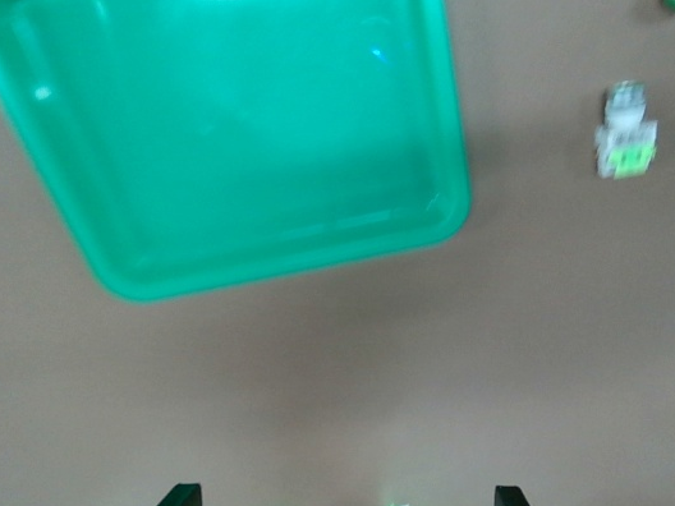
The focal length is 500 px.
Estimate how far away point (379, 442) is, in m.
0.572
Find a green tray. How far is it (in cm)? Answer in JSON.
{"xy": [216, 141], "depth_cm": 40.0}
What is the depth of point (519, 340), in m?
0.501
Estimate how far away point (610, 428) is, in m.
0.561
